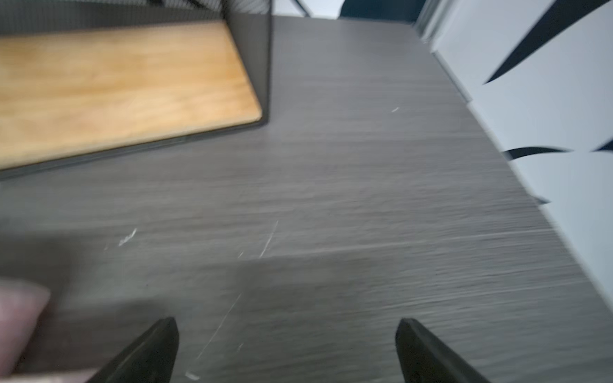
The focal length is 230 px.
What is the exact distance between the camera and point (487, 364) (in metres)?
0.140

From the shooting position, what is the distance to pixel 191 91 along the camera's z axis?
19.7cm

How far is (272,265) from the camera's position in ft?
0.485

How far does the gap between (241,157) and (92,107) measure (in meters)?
0.120

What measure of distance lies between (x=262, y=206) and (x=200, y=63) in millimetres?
150

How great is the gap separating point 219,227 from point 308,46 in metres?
0.254

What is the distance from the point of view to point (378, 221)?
179 millimetres

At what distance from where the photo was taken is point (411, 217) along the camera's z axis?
187 millimetres

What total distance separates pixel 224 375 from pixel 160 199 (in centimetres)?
11.1

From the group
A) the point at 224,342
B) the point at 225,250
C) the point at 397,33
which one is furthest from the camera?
the point at 397,33

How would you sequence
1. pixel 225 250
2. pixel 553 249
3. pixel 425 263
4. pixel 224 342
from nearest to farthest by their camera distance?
pixel 224 342, pixel 225 250, pixel 425 263, pixel 553 249

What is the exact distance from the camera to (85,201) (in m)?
0.149

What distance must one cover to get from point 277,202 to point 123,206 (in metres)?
0.105

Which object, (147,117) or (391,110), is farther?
(391,110)

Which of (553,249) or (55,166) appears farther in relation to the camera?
(553,249)

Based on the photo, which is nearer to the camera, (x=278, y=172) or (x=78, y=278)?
(x=78, y=278)

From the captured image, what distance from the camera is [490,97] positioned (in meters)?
0.338

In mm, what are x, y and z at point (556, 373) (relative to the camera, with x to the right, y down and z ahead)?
(145, 99, 145)

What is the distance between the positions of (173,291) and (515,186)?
28.8 centimetres

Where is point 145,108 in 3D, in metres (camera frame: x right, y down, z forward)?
(-0.129, -0.062, 0.181)

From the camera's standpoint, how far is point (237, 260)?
14.6cm

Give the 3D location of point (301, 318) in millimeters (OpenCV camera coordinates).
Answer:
(-3, 69, 135)

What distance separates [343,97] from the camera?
25.7cm
